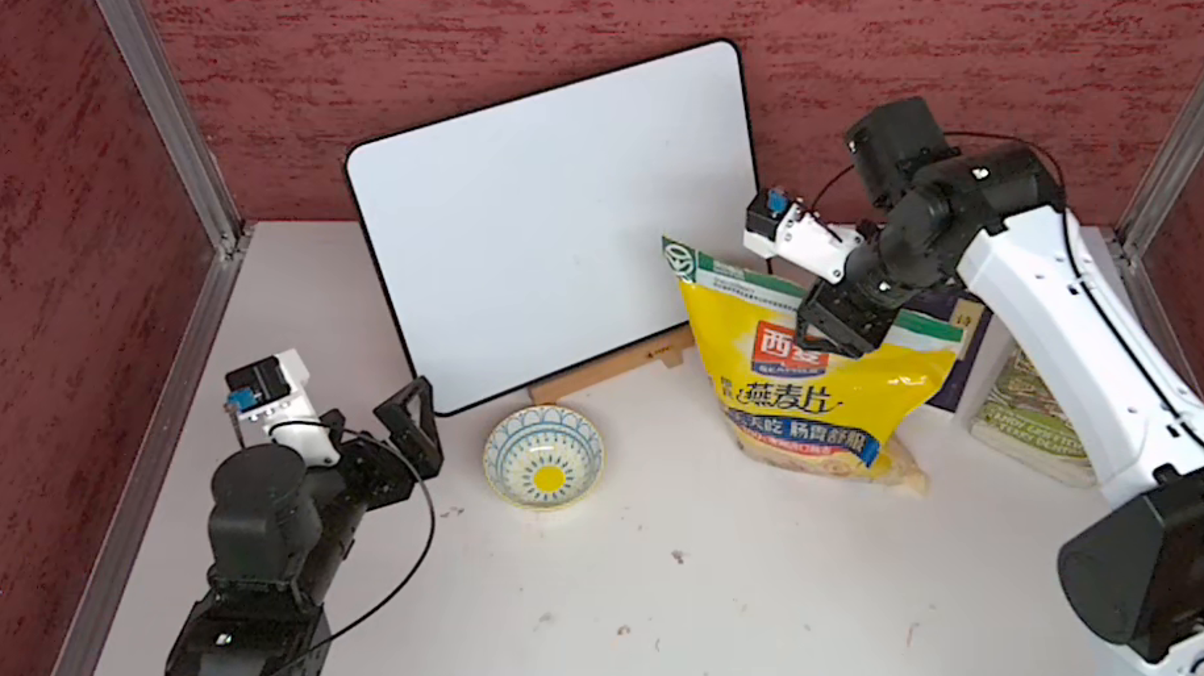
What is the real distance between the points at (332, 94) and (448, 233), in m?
0.338
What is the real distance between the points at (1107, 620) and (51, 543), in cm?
90.8
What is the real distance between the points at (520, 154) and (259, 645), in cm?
49.1
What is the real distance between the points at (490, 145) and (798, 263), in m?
0.314
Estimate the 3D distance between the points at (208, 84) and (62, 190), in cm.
23.6
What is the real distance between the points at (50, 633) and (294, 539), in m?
0.486
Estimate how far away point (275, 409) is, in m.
0.674
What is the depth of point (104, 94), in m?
1.013
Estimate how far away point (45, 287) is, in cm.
89.8
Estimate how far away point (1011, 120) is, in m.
1.144
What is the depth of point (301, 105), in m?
1.128
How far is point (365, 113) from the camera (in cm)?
112.9
